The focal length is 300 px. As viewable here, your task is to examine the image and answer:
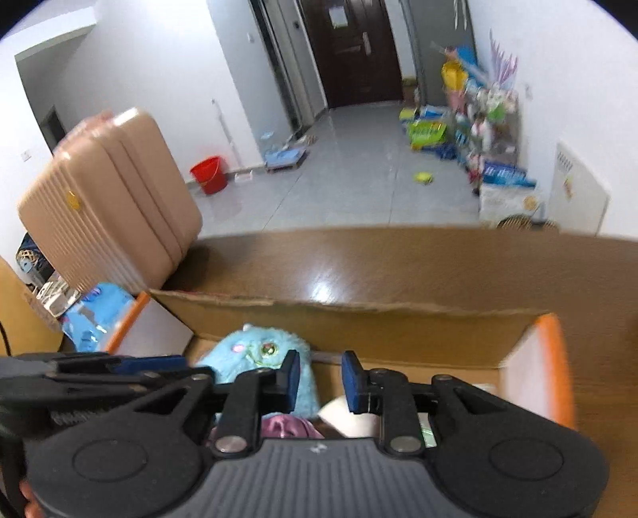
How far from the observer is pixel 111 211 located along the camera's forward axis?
0.845ft

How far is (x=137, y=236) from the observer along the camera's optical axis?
0.968 feet

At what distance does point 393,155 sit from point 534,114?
1.379 metres

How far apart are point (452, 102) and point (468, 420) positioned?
94.81 inches

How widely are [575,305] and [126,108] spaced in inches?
138.63

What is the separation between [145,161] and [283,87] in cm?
321.2

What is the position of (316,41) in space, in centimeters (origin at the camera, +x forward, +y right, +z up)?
(304.8, -5.4, 341.4)

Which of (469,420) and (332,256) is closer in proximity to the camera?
(469,420)

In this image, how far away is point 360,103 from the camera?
3652 millimetres

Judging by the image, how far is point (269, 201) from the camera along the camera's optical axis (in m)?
2.149

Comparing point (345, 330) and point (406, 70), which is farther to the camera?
point (406, 70)

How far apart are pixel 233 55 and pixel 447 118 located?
1.848 m

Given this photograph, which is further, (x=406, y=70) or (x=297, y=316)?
(x=406, y=70)

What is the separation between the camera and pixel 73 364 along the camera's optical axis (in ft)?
0.469

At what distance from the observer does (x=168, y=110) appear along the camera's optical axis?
2153 millimetres

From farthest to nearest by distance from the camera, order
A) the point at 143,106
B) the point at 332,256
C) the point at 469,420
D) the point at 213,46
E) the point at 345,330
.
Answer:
the point at 143,106 > the point at 213,46 > the point at 332,256 > the point at 345,330 > the point at 469,420

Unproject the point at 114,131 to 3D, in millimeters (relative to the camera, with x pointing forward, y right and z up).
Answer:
(241, -234, 178)

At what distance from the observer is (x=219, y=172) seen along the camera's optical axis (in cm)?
252.8

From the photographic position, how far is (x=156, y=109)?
2.155 meters

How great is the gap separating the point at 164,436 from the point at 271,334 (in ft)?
0.541

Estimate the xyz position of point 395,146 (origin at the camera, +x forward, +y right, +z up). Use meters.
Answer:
(2.350, 0.661, 1.250)

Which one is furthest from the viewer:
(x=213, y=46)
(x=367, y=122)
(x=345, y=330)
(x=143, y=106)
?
(x=367, y=122)

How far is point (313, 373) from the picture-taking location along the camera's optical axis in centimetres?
22.5
